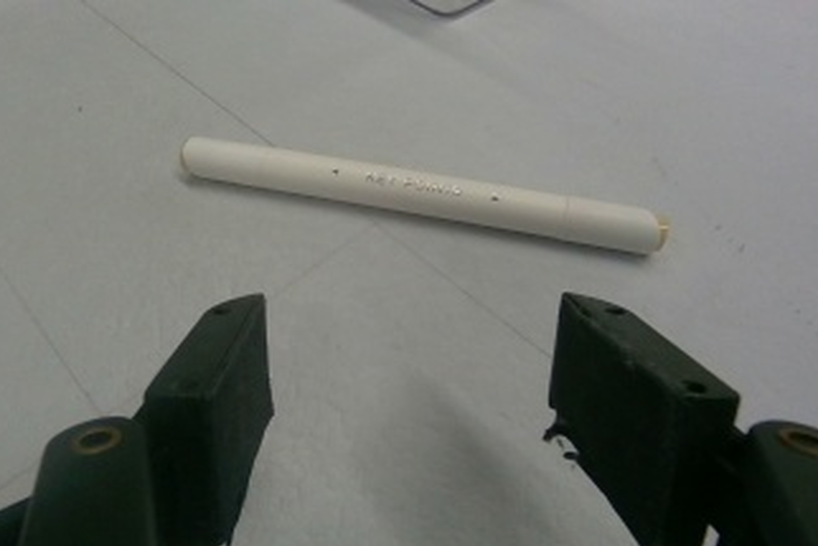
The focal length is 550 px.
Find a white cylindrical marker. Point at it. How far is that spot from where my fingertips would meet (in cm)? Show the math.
Where the fingertips would meet: pixel (405, 336), depth ≈ 11.2 cm
White cylindrical marker: pixel (570, 219), depth ≈ 15.5 cm
Ahead = object depth - fingertip depth = 15.5 - 11.2 = 4.3 cm
Right of the fingertips ≈ 5.0 cm
Down from the fingertips ≈ -3.0 cm
Distance = √(ahead² + right² + down²) = √(4.3² + 5.0² + (-3.0)²) = 7.2 cm
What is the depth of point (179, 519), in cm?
7.2
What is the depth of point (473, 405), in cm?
13.5
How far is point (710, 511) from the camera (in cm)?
6.8
